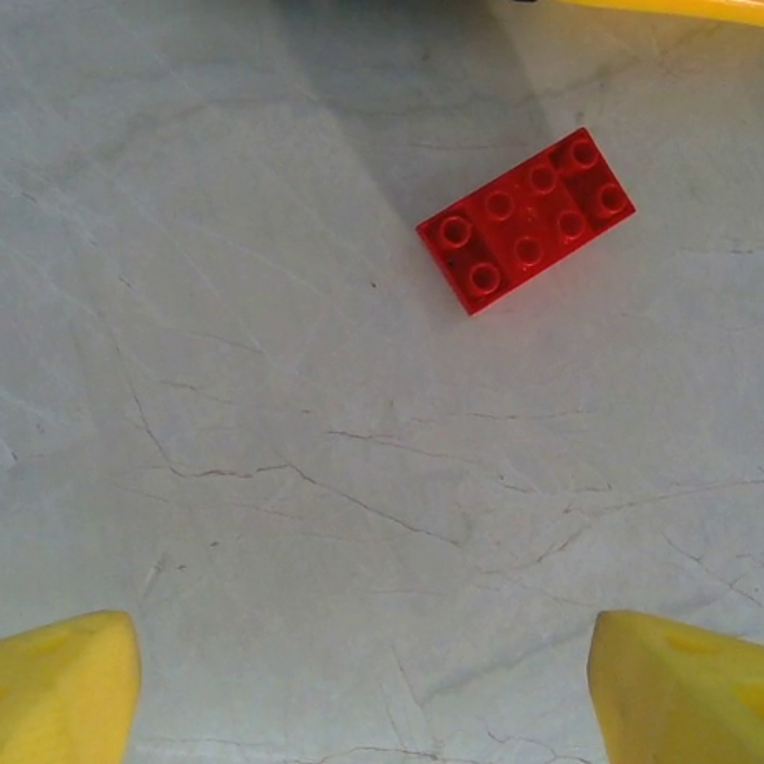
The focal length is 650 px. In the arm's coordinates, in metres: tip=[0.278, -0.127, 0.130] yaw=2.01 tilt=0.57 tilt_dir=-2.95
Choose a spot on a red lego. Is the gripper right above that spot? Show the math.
Red lego: at (499, 236)
Going straight down, the gripper lands at: (306, 546)
Error right in the picture ≈ 0.057 m
Error up in the picture ≈ 0.093 m
Picture right, in the arm's axes = (cos(yaw), sin(yaw)) = (cos(2.01), sin(2.01)) = (-0.425, 0.905)
Picture up, in the arm's axes = (-sin(yaw), cos(yaw)) = (-0.905, -0.425)
Move = error right · picture right + error up · picture up = 0.057 · (-0.425, 0.905) + 0.093 · (-0.905, -0.425) = (-0.108, 0.012) m
New position = tip + move = (0.278, -0.127) + (-0.108, 0.012) = (0.170, -0.115) m
Length of the move = √((-0.108)² + 0.012²) = 0.109 m
Lined up (within 0.02 m)? 0.109 ≥ 0.02, so no
